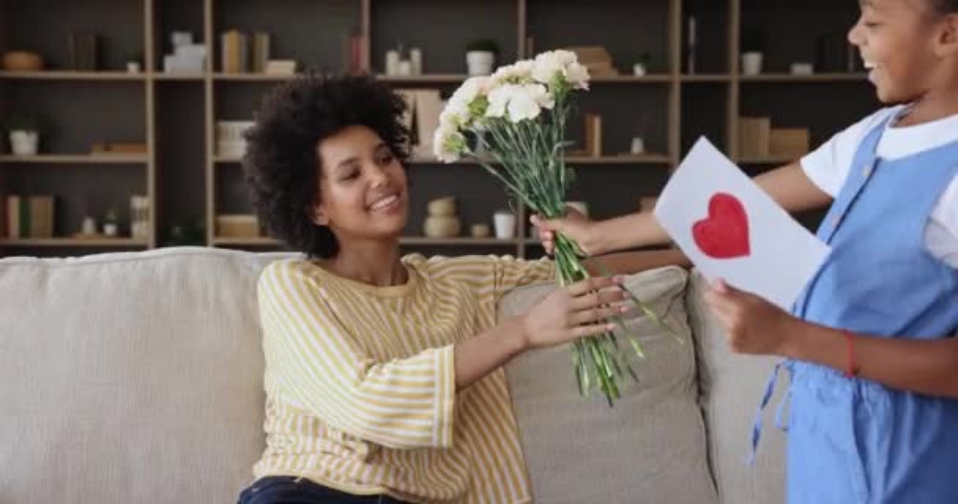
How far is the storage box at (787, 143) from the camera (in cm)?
579.7
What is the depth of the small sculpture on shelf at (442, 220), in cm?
582.8
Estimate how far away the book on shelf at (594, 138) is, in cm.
583.2
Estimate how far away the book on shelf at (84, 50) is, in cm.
585.2
